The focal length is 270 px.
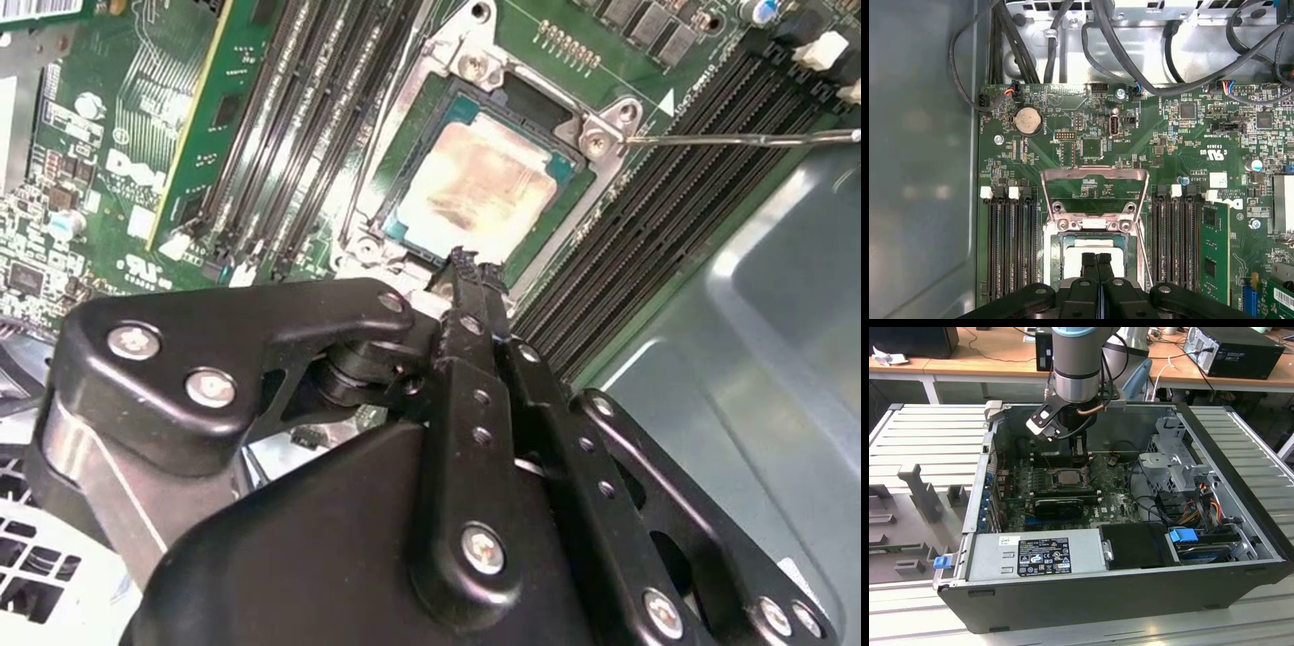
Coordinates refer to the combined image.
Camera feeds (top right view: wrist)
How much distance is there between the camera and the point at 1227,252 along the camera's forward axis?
0.165 metres

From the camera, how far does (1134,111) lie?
0.206m

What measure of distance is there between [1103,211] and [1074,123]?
0.234 ft

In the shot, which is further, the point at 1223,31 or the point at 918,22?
the point at 1223,31

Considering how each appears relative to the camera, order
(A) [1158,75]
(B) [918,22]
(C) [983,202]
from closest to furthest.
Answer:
(B) [918,22]
(C) [983,202]
(A) [1158,75]

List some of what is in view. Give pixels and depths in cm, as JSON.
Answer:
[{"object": "green card", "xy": [1214, 253], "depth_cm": 17.7}, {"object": "cpu cover", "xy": [1096, 173], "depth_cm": 19.8}]

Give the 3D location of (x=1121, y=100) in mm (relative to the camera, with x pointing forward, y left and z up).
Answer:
(207, -31, 45)

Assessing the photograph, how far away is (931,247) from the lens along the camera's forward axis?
15.1cm

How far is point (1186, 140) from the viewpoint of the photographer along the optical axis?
0.203 metres

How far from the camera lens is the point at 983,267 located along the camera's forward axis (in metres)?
0.202

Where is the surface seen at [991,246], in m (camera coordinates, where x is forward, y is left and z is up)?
(0.199, 0.068, -0.065)

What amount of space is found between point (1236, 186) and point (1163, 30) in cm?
13.8

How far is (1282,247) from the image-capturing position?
0.197 metres

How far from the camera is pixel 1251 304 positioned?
0.187 m

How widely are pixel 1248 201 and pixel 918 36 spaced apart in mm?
240

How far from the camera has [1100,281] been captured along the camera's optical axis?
0.120 meters

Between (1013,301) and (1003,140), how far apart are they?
135 millimetres

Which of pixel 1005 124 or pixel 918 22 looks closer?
pixel 918 22
